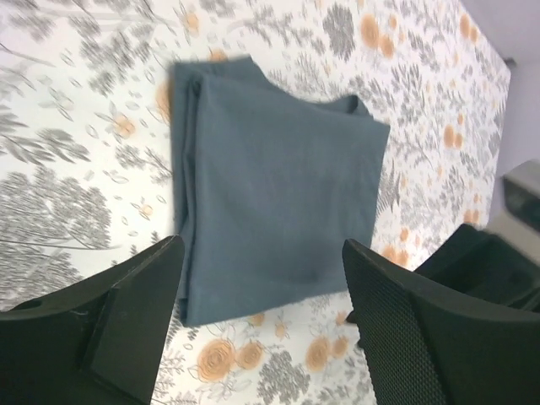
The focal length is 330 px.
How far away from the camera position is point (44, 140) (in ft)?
0.720

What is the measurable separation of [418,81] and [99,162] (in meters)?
0.469

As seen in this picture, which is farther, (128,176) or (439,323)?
(128,176)

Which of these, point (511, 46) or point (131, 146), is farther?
point (511, 46)

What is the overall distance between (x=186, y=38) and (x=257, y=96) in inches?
2.99

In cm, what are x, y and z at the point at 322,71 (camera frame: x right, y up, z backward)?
(6.8, 15.3, -37.5)

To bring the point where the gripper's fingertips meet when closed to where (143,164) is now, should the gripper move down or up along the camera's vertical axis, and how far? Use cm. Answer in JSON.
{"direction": "up", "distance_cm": 5.1}

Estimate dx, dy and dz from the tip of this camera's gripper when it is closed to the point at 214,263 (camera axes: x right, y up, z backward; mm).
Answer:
(-39, -31, -127)

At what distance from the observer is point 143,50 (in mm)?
254

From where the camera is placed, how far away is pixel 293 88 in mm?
350

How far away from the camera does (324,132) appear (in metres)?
0.339

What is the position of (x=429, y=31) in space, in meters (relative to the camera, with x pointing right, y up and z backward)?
(0.259, 0.272, -0.511)

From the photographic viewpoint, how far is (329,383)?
1.380ft

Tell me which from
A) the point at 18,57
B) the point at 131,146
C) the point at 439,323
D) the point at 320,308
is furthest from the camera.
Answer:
the point at 320,308

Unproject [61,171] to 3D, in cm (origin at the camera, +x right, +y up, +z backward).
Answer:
(-14.0, 2.3, -22.6)

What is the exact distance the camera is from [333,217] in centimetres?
36.3

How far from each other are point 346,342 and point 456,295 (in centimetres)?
39.1

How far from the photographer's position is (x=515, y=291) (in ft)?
0.697

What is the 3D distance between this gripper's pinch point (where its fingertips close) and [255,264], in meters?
0.159

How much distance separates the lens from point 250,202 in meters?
0.292

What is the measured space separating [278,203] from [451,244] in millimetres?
148

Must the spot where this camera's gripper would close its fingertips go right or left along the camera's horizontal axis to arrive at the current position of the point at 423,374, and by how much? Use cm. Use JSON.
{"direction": "right", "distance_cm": 3.8}

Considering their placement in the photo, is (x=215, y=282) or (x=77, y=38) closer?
(x=77, y=38)

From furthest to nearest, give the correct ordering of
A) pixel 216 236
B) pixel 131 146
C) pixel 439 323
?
pixel 216 236 > pixel 131 146 > pixel 439 323

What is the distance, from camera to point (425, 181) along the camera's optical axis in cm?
53.6

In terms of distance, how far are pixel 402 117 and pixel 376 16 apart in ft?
0.465
